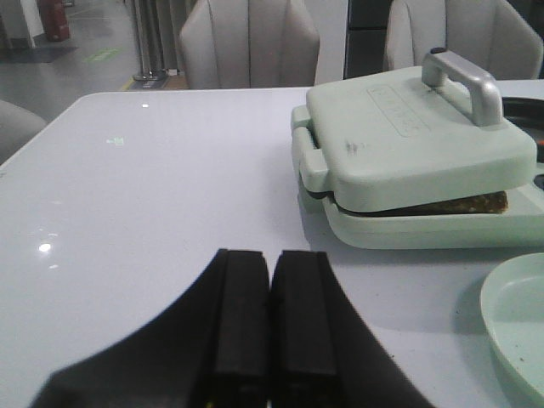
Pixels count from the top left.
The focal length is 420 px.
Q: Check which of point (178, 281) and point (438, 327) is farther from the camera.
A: Point (178, 281)
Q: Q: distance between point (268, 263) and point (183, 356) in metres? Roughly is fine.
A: 0.33 m
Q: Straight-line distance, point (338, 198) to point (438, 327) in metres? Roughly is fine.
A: 0.13 m
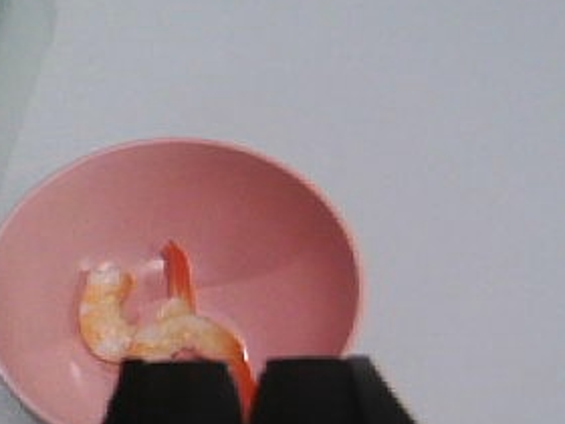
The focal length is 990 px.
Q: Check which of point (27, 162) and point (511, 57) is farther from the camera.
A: Point (511, 57)
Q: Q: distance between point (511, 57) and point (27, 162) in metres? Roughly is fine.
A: 0.26 m
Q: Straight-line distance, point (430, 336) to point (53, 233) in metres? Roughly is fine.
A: 0.16 m
